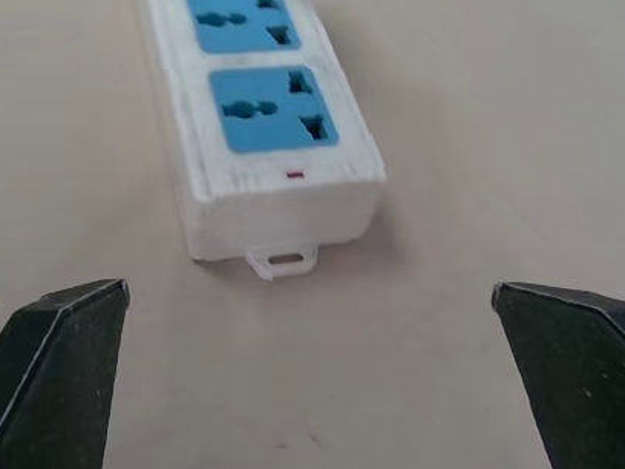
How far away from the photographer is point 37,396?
6.3 centimetres

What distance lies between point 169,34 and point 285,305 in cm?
9.7

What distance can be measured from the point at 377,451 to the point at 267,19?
14.5cm

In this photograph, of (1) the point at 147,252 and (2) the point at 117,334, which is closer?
(2) the point at 117,334

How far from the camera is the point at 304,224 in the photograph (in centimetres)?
19.0

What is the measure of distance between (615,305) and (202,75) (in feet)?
0.472

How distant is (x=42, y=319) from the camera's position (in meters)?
0.072

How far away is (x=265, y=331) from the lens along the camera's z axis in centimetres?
18.8

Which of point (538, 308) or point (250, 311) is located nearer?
point (538, 308)

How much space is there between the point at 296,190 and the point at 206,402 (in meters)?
0.065

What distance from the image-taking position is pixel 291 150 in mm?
181

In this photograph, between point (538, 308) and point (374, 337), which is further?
point (374, 337)

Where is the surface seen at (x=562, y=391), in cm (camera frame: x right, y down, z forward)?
(3.4, 2.2, 8.6)

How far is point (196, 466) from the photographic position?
0.509 ft

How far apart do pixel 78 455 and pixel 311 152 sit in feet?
0.405

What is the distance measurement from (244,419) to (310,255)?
59 millimetres

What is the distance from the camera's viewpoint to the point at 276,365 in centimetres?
18.1

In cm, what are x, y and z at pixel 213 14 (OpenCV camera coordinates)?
(-3.4, -7.6, 20.8)

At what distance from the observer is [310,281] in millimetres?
203

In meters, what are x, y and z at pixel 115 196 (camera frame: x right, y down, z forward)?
(-0.067, -0.013, 0.203)

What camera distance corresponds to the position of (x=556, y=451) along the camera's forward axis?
0.087m
